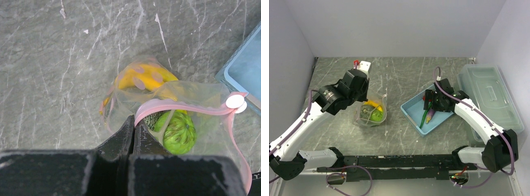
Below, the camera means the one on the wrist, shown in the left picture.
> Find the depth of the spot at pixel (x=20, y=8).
The spot at pixel (x=20, y=8) sits about 0.469 m away.
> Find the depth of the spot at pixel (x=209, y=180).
The spot at pixel (x=209, y=180) sits about 0.030 m away.
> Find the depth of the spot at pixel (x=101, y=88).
The spot at pixel (x=101, y=88) sits about 0.439 m away.
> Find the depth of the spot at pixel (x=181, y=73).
The spot at pixel (x=181, y=73) sits about 0.417 m away.
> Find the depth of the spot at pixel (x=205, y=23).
The spot at pixel (x=205, y=23) sits about 0.414 m away.
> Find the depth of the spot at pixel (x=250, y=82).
The spot at pixel (x=250, y=82) sits about 0.394 m away.
